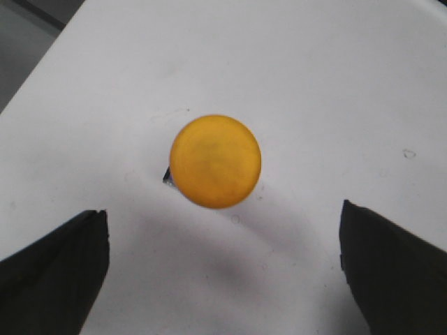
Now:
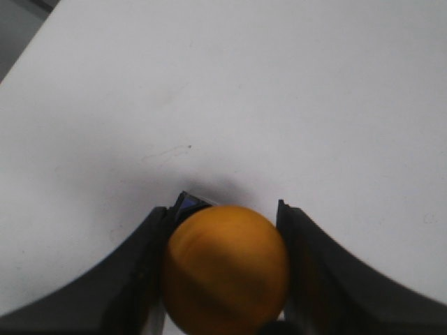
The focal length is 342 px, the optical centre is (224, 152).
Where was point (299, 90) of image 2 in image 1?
[276, 66]
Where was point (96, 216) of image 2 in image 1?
[114, 162]
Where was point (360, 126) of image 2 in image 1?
[326, 96]
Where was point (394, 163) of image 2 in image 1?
[356, 126]
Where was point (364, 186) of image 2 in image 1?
[331, 143]
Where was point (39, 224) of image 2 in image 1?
[69, 167]
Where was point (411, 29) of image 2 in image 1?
[368, 20]
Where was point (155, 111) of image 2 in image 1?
[160, 81]
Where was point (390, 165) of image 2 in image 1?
[352, 127]
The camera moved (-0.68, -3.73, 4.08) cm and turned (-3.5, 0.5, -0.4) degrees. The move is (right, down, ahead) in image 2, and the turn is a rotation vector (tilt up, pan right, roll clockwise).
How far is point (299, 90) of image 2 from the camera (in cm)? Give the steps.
In image 1: (276, 66)
Lens distortion: small
Corrected for the turn = (276, 66) rotated by (3.5, -0.5, 0.4) degrees = (275, 44)
Disparity in y = 44 - 90 = -46 px
Pixels from centre = 44 - 152 = -108 px
Depth = (focal length · move down - pixels from centre · move ahead) / disparity = (342 · (-3.73) - (-108) · 4.08) / (-46) = (-1275.66 - (-440.64)) / (-46) = -835.02 / (-46) = 18.2 cm
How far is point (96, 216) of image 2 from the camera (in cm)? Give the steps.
In image 1: (114, 162)
Lens distortion: small
Corrected for the turn = (114, 162) rotated by (3.5, -0.5, 0.4) degrees = (111, 140)
Disparity in y = 140 - 216 = -76 px
Pixels from centre = 140 - 152 = -12 px
Depth = (focal length · move down - pixels from centre · move ahead) / disparity = (342 · (-3.73) - (-12) · 4.08) / (-76) = (-1275.66 - (-48.96)) / (-76) = -1226.7 / (-76) = 16.1 cm
